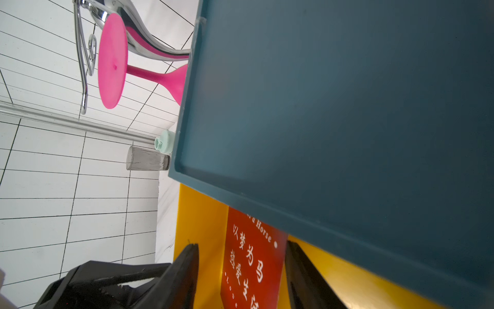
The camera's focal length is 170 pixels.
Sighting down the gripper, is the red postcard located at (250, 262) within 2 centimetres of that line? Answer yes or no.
No.
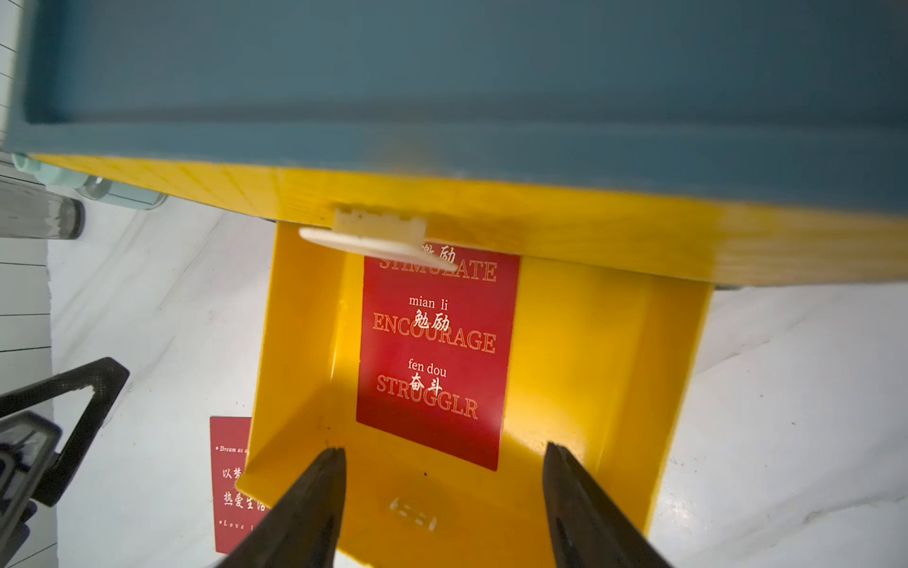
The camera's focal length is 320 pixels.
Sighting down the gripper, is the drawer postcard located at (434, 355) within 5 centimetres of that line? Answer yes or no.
Yes.
